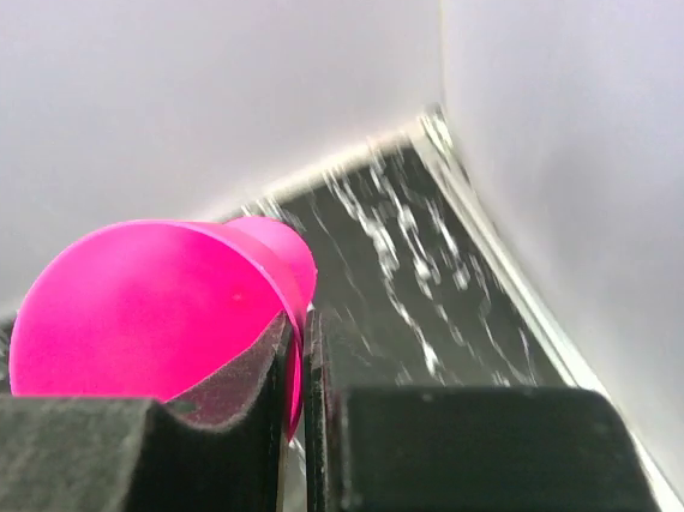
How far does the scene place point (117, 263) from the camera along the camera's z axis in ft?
0.441

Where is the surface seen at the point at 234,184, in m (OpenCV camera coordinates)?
(-0.150, -0.100, 0.656)

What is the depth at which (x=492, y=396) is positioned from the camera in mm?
34

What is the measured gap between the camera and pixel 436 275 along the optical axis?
1.846 ft

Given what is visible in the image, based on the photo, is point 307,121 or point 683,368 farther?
point 307,121

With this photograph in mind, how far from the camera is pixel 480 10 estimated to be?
446mm

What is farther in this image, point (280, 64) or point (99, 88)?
point (280, 64)

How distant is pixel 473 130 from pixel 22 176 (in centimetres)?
54.2

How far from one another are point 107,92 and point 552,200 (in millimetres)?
469

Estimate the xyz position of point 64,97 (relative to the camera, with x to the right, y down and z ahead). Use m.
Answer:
(-0.293, -0.167, 0.488)

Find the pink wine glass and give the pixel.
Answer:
(148, 308)

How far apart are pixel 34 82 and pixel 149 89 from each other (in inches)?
4.33

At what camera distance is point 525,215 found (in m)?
0.519

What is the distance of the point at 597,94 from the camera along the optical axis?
0.316 metres

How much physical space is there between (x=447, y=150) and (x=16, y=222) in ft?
1.885

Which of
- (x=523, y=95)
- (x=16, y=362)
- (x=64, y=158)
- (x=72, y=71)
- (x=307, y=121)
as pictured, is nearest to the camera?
(x=16, y=362)

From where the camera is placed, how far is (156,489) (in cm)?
3.7

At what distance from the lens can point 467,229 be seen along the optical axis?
0.584 m
